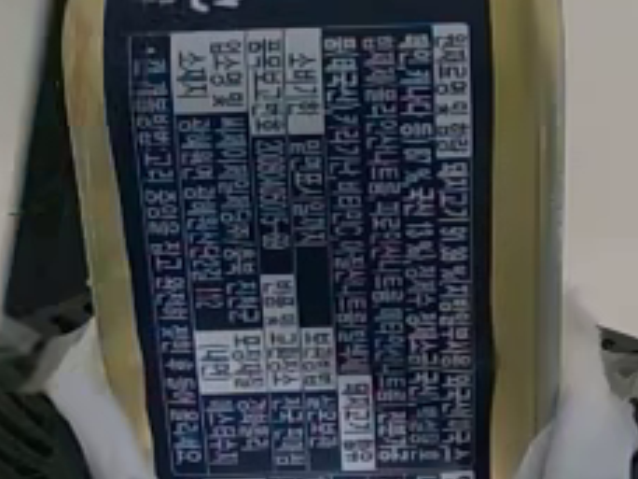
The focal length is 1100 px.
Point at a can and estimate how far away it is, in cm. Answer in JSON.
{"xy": [320, 239], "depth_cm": 10.2}
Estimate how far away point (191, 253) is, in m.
0.103
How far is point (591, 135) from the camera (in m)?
0.248
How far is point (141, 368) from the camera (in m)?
0.107
